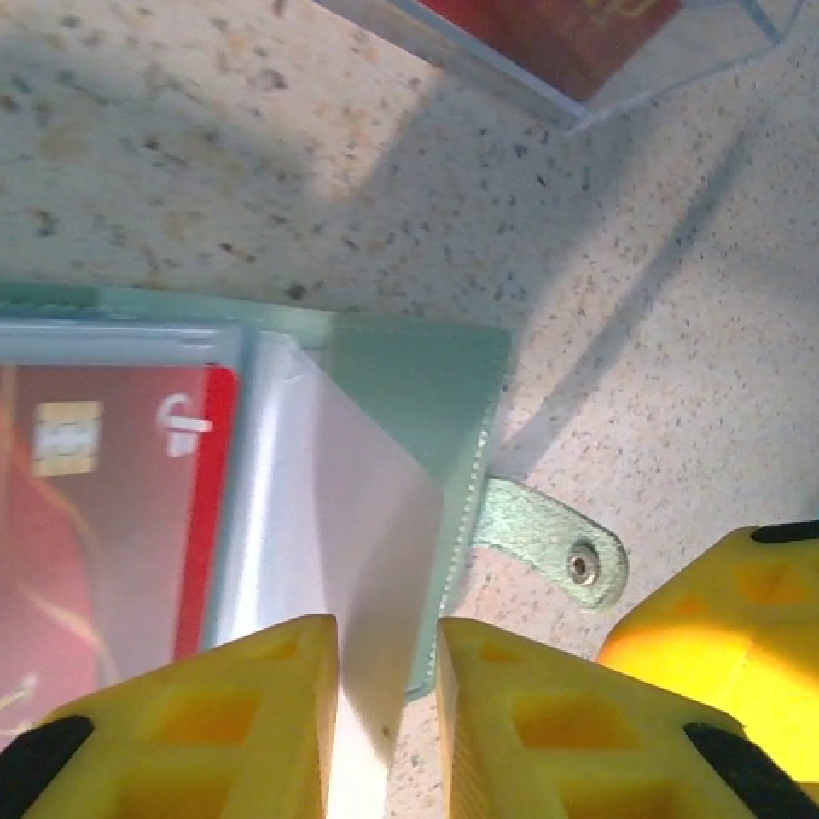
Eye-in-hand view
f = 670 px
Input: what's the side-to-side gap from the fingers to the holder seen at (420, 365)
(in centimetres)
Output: Roughly 0.7 centimeters to the right.
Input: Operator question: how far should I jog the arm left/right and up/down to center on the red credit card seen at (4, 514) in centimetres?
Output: Approximately 5.2 centimeters to the left and 1.9 centimeters up.
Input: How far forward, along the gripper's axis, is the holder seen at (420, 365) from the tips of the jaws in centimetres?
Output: 7.1 centimeters along the approach axis.
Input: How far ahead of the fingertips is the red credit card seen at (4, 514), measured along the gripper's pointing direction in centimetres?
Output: Still 0.5 centimeters.
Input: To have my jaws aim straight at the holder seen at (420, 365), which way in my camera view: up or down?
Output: Up, in the image.
